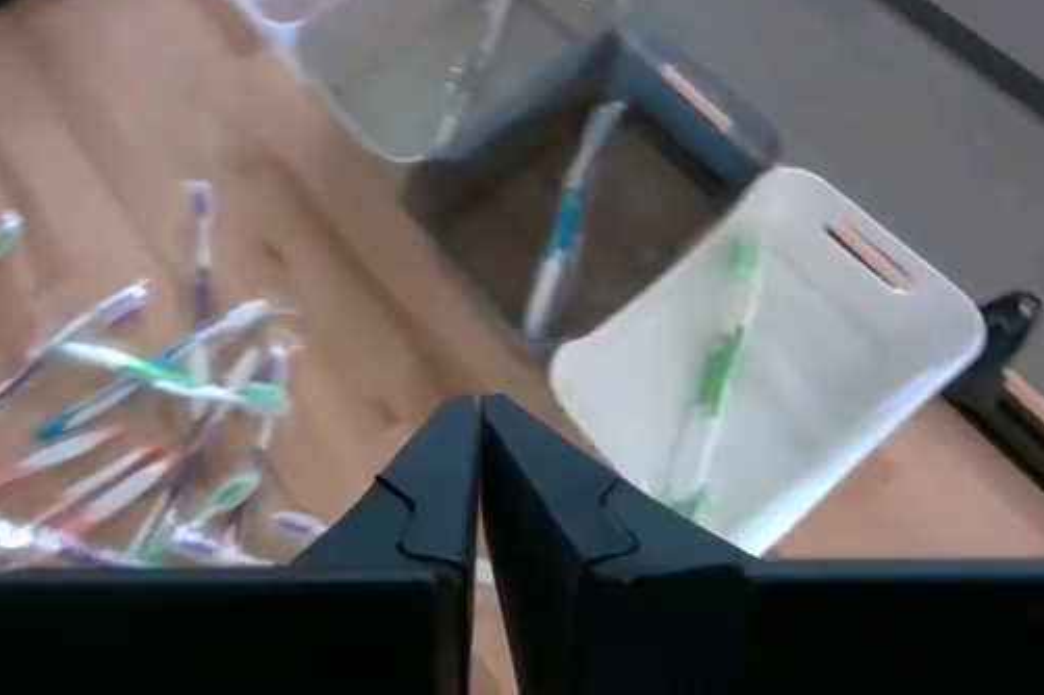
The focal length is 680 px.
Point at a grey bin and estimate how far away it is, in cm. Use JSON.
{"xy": [693, 146], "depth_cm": 44.9}
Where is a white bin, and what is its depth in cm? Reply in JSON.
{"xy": [859, 344], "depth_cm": 41.5}
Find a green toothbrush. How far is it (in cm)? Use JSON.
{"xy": [5, 238], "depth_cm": 51.8}
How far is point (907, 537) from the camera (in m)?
0.382
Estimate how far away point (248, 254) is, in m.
0.491
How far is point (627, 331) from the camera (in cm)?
43.2
